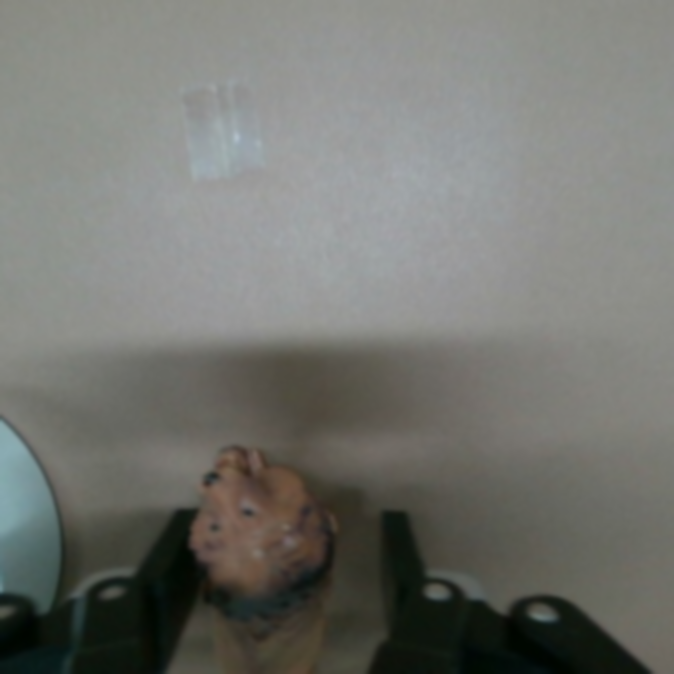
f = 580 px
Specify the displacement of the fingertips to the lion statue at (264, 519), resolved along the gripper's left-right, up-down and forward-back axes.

left: 0 cm, up: 2 cm, back: 4 cm

